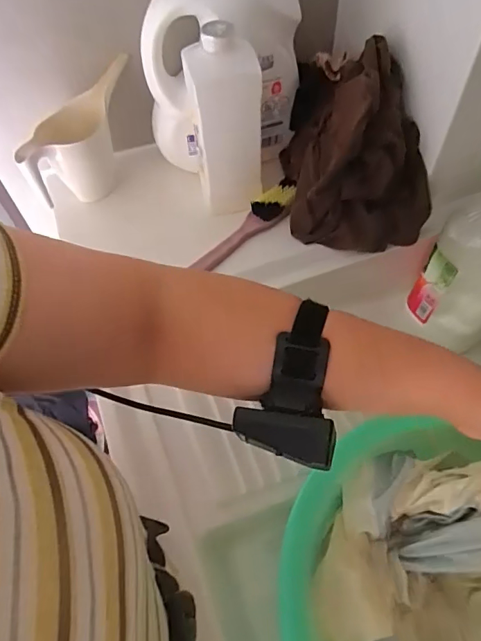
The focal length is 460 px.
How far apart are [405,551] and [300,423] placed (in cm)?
24.8

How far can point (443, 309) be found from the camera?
1.956 feet

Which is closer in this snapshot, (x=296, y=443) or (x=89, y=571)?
(x=89, y=571)

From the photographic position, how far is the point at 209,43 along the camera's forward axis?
0.47 meters

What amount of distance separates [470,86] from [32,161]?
51.1 cm

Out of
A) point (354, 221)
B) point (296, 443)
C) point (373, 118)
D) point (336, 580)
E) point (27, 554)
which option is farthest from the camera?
point (354, 221)

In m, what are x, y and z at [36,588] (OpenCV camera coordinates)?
(-0.081, 0.107, 0.197)

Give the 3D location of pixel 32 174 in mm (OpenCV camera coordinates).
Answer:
(-247, -178, 569)

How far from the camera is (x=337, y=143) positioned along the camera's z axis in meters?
0.55

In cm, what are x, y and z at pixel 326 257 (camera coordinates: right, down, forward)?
(11.7, -8.6, 61.2)

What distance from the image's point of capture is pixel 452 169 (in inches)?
23.26

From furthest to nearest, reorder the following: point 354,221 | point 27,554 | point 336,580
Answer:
1. point 354,221
2. point 336,580
3. point 27,554

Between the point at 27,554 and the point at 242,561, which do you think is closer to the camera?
the point at 27,554

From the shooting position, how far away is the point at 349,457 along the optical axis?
0.48 metres

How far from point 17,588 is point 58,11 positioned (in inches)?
23.60

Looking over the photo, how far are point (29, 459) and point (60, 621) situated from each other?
70 millimetres

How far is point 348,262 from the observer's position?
612mm

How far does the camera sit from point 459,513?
1.328 feet

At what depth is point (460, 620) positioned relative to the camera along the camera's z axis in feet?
1.51

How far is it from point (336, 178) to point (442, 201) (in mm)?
179

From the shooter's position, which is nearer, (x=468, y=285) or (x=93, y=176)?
(x=468, y=285)

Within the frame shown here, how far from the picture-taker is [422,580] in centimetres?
48.8

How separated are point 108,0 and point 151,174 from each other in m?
0.21
